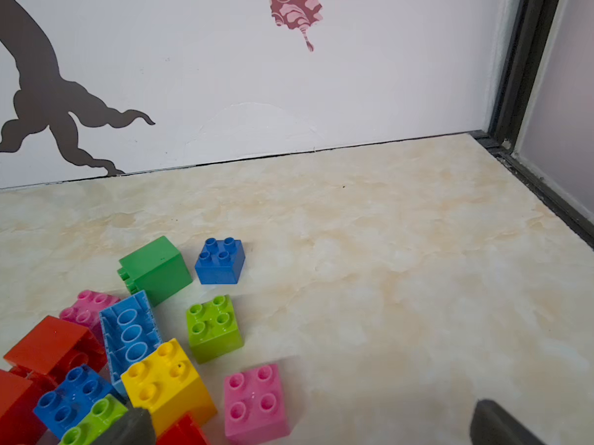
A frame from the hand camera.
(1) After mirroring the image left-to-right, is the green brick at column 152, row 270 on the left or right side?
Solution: Right
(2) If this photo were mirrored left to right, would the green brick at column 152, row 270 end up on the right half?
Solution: Yes
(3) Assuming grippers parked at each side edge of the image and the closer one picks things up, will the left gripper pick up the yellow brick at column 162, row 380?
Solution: Yes
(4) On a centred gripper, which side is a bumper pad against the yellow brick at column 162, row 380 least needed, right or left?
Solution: Right
